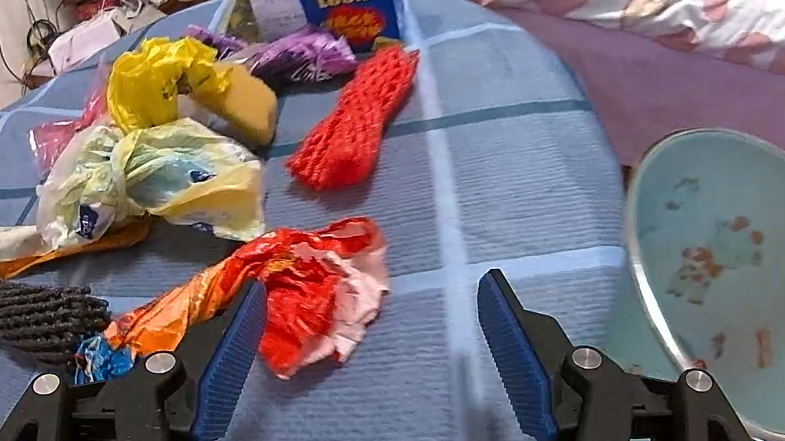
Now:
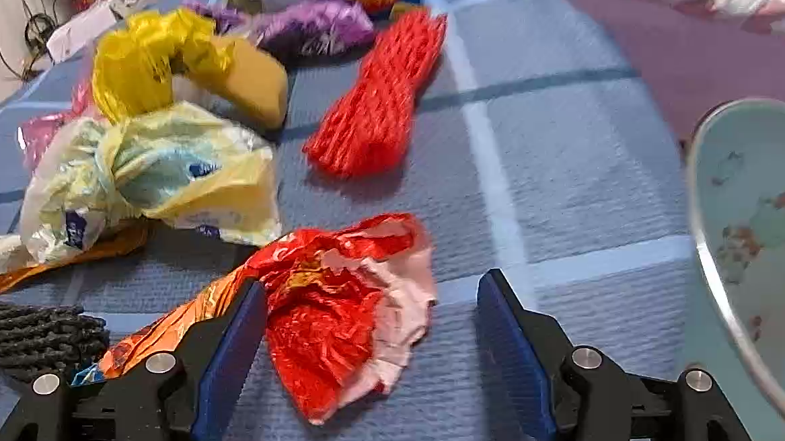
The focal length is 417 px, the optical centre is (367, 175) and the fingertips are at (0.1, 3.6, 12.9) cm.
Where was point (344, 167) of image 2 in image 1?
[321, 180]
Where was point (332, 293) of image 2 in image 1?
[301, 277]
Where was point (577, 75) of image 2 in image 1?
[531, 107]
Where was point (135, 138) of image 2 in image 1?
[145, 146]
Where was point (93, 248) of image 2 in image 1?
[100, 239]
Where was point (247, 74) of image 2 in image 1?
[242, 96]
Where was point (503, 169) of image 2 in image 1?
[455, 185]
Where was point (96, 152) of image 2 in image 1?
[111, 156]
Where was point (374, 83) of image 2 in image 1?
[349, 109]
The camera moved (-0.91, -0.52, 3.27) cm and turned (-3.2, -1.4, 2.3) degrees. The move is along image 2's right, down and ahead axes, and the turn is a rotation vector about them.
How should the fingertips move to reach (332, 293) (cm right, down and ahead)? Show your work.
Match in image 1: (301, 277)
Lens distortion: small
Without the rotation = (301, 277) rotated by (3.2, 1.4, -2.3) degrees = (316, 255)
Shift in y = 255 - 293 = -38 px
Pixels from centre = 255 - 175 = 80 px
Depth = (focal length * move down - pixels from centre * move ahead) / shift = (417 * (-0.52) - 80 * 3.27) / (-38) = (-216.84 - 261.6) / (-38) = -478.44 / (-38) = 12.6 cm
Right of the camera = (x - centre x) * depth / focal length = (332 - 367) * 12.6 / 417 = -1.1 cm
Down from the camera = (y - centre y) * depth / focal length = (293 - 175) * 12.6 / 417 = 3.6 cm
From the fingertips = (right, down, depth) - fingertips = (-1.1, 3.6, 12.6) - (0.1, 3.6, 12.9) = (-1.2, 0.0, -0.3) cm
If I closed now, would that point be between the fingertips? yes
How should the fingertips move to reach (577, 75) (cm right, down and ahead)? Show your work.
Match in image 1: (531, 107)
Lens distortion: too large to triangulate
Depth by eye ≈ 19.6 cm
Right of the camera ≈ 11.1 cm
Down from the camera ≈ -5.3 cm
From the fingertips = (right, down, depth) - fingertips = (11.1, -5.3, 19.6) - (0.1, 3.6, 12.9) = (11.0, -8.9, 6.7) cm
If I closed now, would that point be between the fingertips? no
